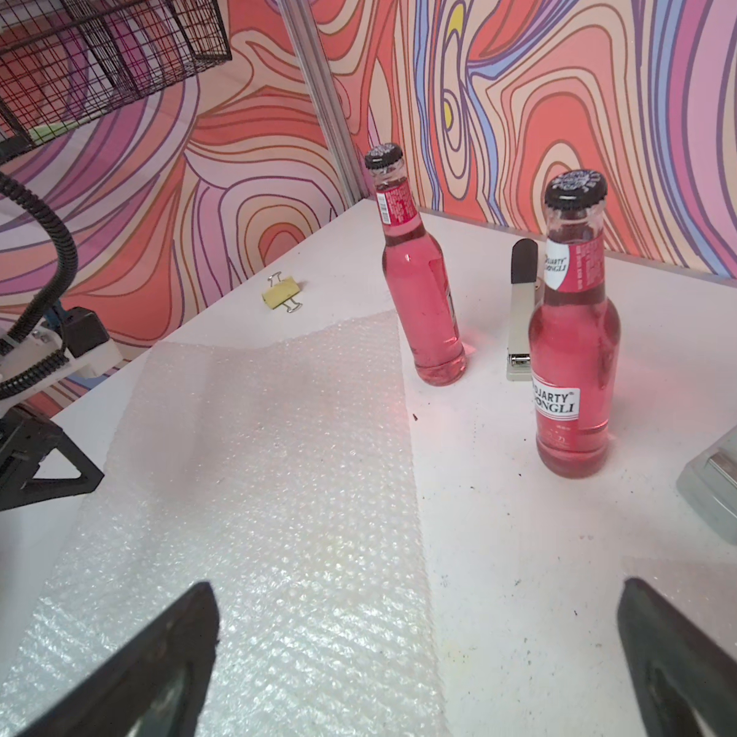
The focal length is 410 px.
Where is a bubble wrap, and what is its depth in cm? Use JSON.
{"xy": [258, 489], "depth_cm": 39.2}
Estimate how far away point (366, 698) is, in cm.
26.3
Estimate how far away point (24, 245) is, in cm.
53.5
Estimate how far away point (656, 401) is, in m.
0.362
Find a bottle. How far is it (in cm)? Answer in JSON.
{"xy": [573, 331], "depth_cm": 23.6}
